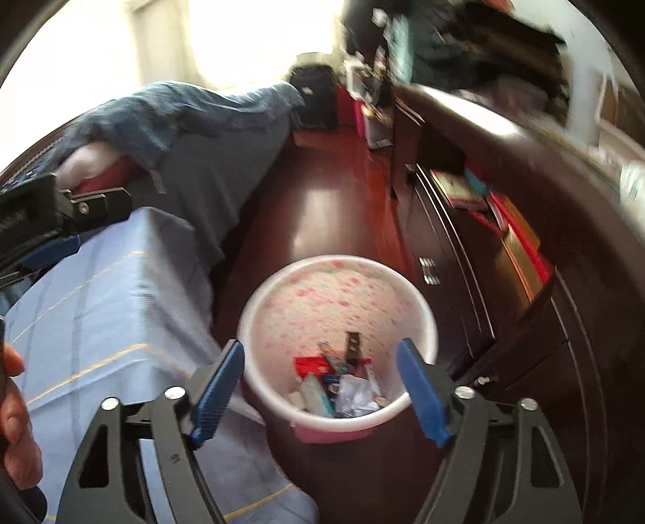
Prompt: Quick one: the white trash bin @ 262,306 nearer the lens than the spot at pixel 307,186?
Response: yes

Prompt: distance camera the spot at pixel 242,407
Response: 0.364m

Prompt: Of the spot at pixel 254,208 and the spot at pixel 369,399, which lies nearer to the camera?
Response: the spot at pixel 369,399

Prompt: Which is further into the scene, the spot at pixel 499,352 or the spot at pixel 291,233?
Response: the spot at pixel 291,233

